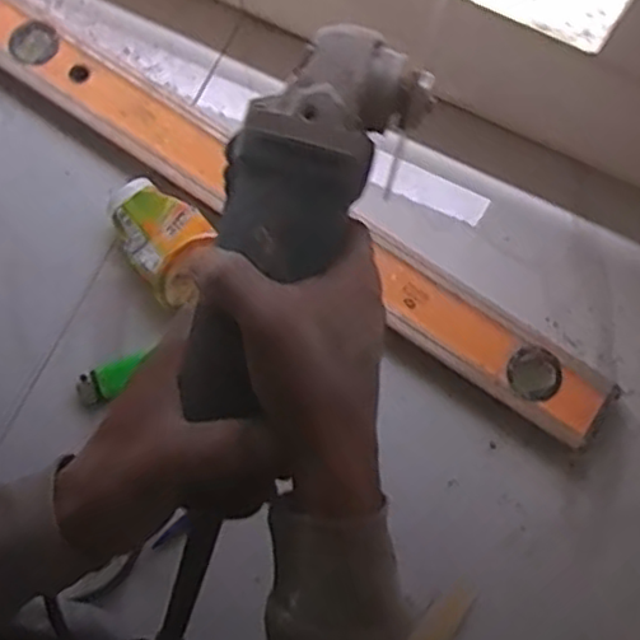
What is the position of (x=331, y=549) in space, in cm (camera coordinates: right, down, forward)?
(0.5, 9.9, 34.1)

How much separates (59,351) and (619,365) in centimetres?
43.3

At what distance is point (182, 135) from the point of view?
1.988ft

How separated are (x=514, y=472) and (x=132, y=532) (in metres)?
0.300

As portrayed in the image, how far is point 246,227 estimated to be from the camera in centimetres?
36.1

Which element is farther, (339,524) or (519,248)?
(519,248)

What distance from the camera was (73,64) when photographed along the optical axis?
2.037 feet

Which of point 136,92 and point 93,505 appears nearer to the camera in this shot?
point 93,505

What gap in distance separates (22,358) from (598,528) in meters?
0.452

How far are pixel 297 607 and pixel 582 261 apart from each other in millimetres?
387

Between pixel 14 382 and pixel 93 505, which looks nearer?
pixel 93 505

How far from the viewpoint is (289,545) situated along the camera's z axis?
0.363m

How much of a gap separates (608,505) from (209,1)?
0.520 m

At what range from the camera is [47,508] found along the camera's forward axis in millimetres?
370

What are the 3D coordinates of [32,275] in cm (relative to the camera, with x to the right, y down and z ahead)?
(-22.7, -3.6, 61.4)

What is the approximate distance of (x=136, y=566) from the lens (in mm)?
570

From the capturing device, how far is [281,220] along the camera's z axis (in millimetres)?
358

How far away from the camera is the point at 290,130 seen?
0.353m

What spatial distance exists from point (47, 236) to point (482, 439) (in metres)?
0.375

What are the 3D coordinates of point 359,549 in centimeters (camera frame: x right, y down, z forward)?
(1.7, 9.7, 33.5)

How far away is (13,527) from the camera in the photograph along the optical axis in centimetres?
36.6
